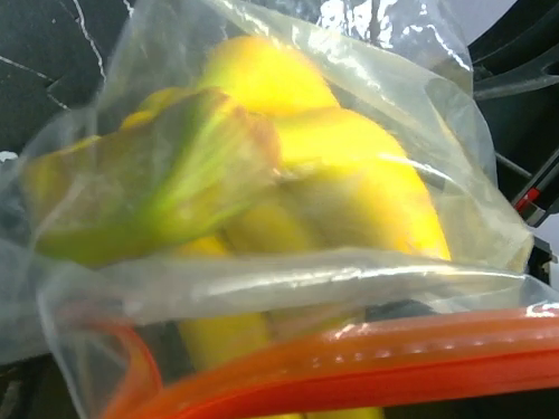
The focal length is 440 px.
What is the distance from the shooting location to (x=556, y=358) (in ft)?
0.20

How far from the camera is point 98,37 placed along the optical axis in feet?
0.52

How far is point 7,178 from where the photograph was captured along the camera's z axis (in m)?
0.12

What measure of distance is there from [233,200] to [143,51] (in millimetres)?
106

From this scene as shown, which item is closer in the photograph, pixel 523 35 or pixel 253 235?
pixel 253 235

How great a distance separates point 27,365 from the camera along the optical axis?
7.2cm

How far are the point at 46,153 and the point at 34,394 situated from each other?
79 mm

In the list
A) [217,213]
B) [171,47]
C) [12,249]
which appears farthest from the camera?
[171,47]

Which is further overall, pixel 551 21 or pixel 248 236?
pixel 551 21

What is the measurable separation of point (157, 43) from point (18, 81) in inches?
2.35

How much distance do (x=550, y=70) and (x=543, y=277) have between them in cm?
23.8

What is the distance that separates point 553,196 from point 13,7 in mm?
220

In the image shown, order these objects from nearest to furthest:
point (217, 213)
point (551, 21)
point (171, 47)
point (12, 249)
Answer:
point (217, 213) < point (12, 249) < point (171, 47) < point (551, 21)

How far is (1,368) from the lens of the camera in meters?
0.07

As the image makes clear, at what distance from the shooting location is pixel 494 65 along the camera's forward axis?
194 mm

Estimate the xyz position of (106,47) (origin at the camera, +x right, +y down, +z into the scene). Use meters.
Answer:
(-0.064, -0.060, 0.161)

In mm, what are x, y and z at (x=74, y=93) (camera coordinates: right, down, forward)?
(-70, -40, 147)

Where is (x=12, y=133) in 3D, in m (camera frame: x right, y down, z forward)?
(-0.079, -0.023, 0.126)

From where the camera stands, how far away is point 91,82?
154mm

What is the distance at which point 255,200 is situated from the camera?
9.5 centimetres

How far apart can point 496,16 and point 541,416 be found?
1.869ft

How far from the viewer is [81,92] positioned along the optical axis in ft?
0.49
